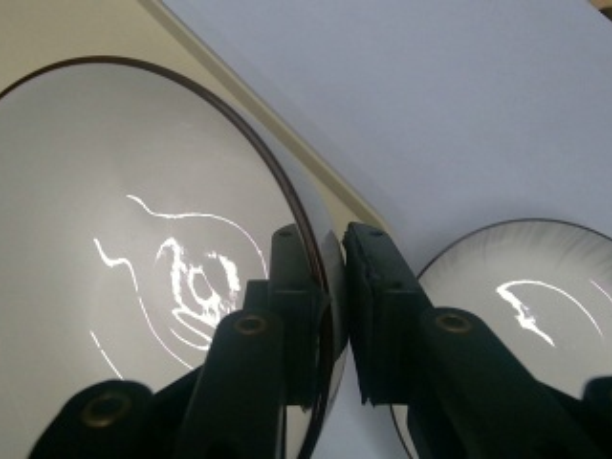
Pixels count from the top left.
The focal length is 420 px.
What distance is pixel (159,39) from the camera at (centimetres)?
Its depth is about 29.6 cm.
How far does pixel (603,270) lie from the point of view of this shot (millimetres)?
Around 255 mm.
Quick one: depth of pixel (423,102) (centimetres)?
Close to 29.5 cm.
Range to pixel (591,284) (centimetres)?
Its depth is about 25.9 cm.
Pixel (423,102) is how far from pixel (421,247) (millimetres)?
That's roughly 103 mm.
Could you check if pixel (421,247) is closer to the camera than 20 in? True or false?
True
